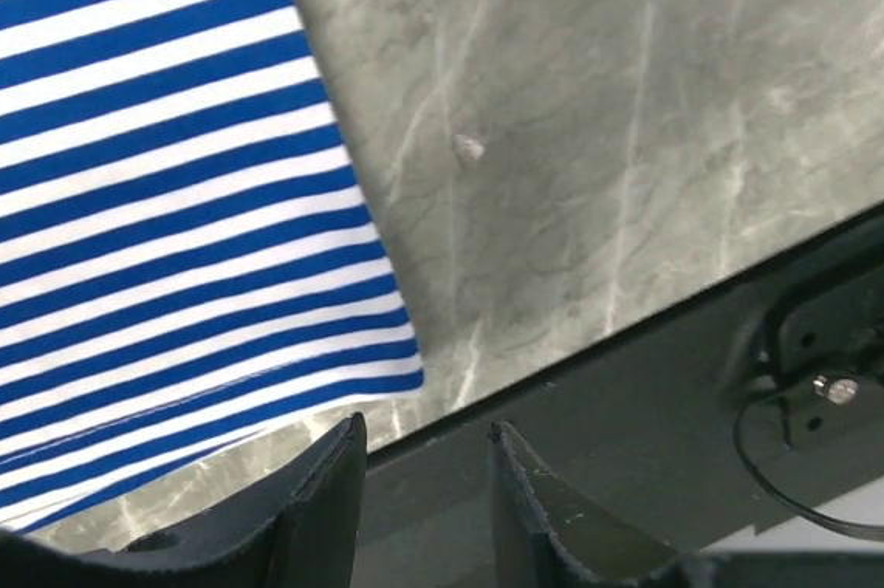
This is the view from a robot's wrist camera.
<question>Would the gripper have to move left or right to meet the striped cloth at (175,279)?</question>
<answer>left</answer>
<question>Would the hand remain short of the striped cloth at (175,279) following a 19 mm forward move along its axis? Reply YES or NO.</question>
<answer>YES</answer>
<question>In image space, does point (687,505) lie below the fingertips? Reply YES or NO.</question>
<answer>YES</answer>
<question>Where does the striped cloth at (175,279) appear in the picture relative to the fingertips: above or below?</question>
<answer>above</answer>
